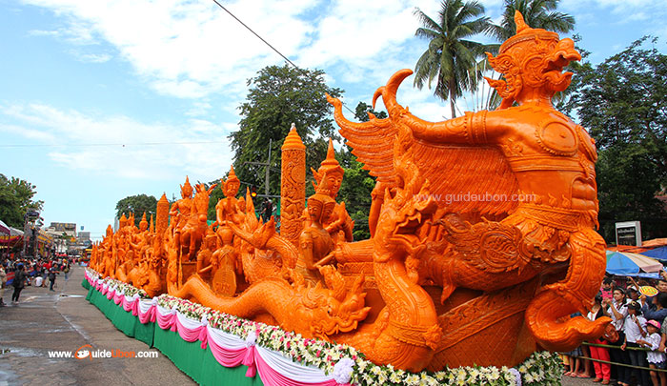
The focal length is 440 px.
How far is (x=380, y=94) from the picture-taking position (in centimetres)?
392

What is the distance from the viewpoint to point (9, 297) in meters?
16.1

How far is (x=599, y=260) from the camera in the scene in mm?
2645

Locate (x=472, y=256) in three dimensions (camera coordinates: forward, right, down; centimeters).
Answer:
(283, 88, 41)

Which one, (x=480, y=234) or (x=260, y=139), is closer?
(x=480, y=234)

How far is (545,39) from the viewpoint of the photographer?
3.01 metres

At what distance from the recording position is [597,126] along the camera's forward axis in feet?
45.2

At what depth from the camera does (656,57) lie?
13.7 meters

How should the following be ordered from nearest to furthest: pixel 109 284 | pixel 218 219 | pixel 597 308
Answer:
pixel 597 308
pixel 218 219
pixel 109 284

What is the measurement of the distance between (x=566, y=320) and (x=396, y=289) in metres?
1.09

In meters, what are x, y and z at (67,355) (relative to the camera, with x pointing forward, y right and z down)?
(7.30, -4.37, 2.66)

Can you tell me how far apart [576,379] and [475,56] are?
1229cm

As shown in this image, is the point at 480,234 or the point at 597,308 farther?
the point at 597,308

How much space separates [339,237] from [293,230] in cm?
95

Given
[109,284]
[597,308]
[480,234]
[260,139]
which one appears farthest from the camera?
[260,139]

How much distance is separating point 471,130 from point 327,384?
2.07 meters

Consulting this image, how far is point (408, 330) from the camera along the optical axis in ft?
9.35

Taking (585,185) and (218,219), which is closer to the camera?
(585,185)

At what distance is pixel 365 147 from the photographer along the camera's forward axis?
14.4ft

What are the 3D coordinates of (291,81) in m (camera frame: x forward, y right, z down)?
(19.52, -1.86, -4.89)

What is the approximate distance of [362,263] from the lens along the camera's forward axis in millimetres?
4211

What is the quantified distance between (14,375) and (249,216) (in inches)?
151

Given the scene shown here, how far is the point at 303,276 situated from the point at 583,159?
2.85m
